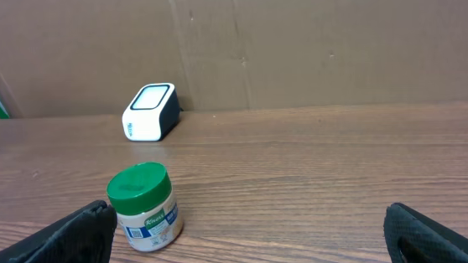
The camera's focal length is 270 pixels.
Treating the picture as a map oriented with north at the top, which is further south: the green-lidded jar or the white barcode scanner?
the green-lidded jar

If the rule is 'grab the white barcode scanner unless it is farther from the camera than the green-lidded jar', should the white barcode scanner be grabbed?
no

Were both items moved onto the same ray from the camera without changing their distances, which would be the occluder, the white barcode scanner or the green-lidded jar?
the green-lidded jar

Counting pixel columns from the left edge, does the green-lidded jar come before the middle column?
yes

